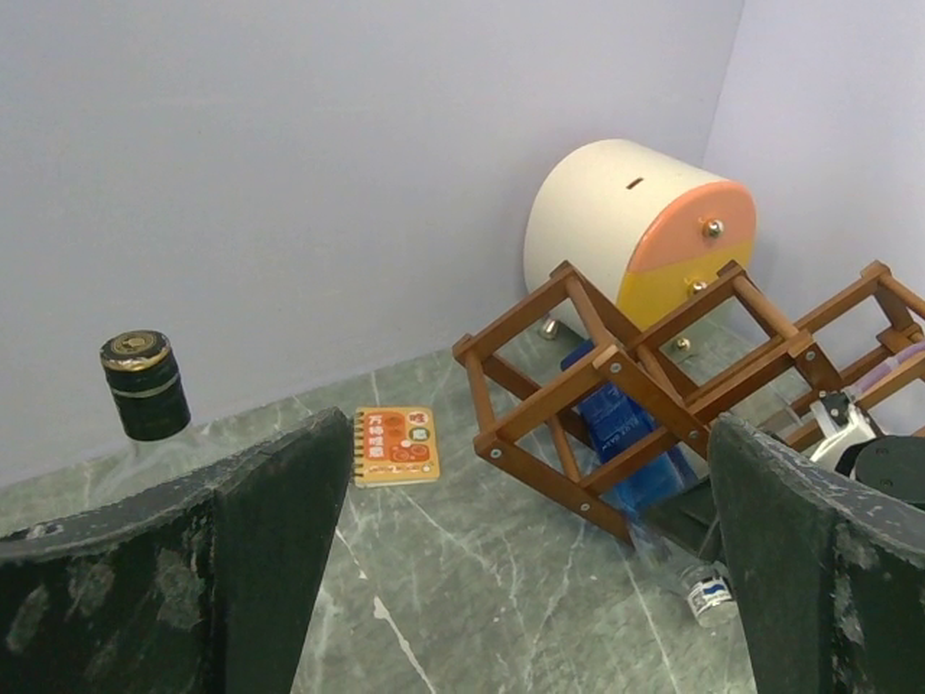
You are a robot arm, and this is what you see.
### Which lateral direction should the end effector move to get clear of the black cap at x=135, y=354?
Right.

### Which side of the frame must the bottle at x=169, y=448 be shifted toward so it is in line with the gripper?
Right.

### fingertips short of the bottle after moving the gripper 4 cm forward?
Yes.

